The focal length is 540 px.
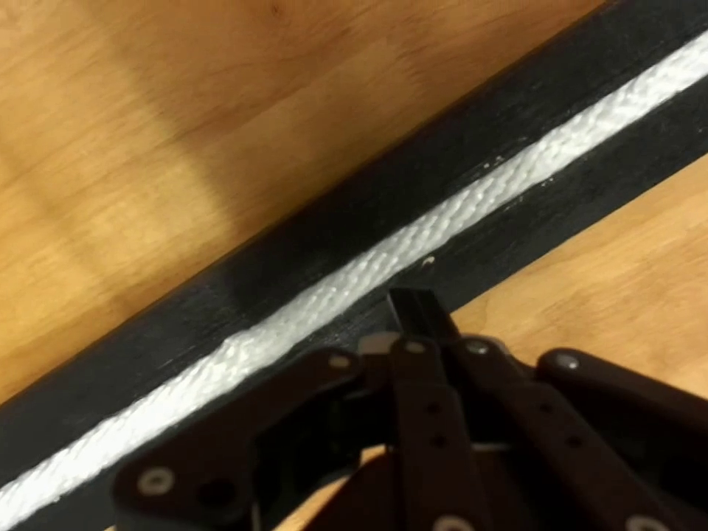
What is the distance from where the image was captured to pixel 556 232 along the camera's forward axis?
214 millimetres

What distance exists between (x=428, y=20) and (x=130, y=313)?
7.56 inches

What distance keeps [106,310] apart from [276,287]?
0.103 m

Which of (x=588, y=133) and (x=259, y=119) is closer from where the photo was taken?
(x=588, y=133)

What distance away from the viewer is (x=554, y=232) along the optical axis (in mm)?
214

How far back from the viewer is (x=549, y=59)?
197mm

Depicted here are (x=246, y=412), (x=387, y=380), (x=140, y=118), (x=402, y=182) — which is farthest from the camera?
(x=140, y=118)

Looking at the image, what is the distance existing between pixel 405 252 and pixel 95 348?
0.412ft

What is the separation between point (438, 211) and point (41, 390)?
6.64 inches

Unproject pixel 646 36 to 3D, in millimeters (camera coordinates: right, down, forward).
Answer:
(103, -81, 198)

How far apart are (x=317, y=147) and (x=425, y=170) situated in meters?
0.065

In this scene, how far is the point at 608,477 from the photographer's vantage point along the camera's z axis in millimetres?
80

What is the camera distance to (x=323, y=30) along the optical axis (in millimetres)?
233

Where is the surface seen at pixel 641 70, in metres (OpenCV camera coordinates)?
(0.102, -0.070, 0.201)

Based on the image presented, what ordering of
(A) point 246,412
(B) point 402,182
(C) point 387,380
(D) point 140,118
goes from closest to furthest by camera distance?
(A) point 246,412
(C) point 387,380
(B) point 402,182
(D) point 140,118

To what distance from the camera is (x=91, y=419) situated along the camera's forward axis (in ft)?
0.686

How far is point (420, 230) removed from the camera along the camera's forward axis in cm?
20.6

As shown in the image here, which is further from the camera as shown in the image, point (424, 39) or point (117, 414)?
point (424, 39)

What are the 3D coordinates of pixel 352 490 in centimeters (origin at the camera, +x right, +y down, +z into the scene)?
(0.0, 3.6, 8.6)

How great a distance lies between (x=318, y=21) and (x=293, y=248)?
4.05 inches

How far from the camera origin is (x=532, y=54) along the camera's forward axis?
198 mm

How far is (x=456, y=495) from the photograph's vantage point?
2.92 inches

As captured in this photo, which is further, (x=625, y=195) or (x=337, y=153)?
(x=337, y=153)
